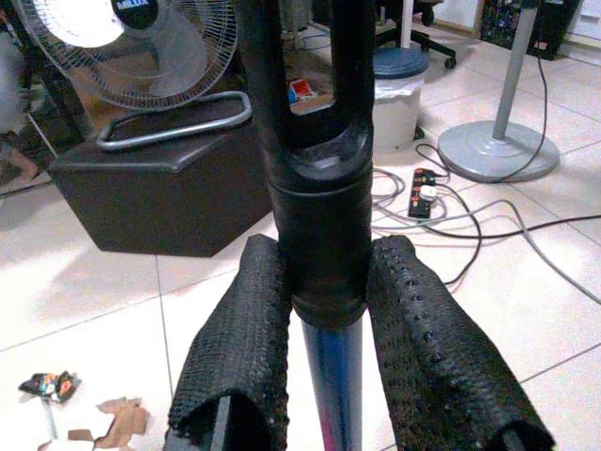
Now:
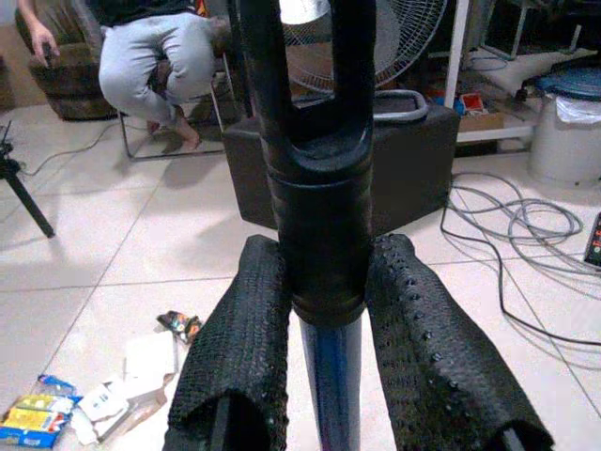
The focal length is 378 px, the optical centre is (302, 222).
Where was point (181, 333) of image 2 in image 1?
[52, 393]
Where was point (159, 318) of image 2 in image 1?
[22, 388]
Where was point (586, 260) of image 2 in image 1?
[409, 215]
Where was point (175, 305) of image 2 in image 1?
[39, 367]
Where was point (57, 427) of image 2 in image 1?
out of view
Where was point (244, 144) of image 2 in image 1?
[76, 177]
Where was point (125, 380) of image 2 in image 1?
out of view
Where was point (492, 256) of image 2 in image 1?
hidden
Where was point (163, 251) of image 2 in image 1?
[14, 309]
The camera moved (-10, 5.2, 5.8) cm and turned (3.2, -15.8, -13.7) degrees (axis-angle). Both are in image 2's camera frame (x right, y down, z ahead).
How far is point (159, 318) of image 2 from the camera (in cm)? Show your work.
Same point in image 1: (22, 388)
Lens distortion: small
Corrected for the turn = (22, 388) rotated by (-3.2, 15.8, 13.7) degrees = (127, 335)
Shift in x = 127 - 159 = -32 px
Pixels from centre = 127 - 302 = -175 px
Depth = (focal length * move right - pixels from centre * move ahead) / shift = (378 * (-10) - (-175) * 5.8) / (-32) = (-3780 - (-1015)) / (-32) = -2765 / (-32) = 86.4 cm
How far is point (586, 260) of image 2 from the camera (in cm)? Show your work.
Same point in image 1: (409, 215)
Lens distortion: small
Corrected for the turn = (409, 215) rotated by (-3.2, 15.8, 13.7) degrees = (530, 279)
Shift in x = 530 - 586 = -56 px
Pixels from centre = 530 - 302 = 228 px
Depth = (focal length * move right - pixels from centre * move ahead) / shift = (378 * (-10) - 228 * 5.8) / (-56) = (-3780 - 1322.4) / (-56) = -5102.4 / (-56) = 91.1 cm
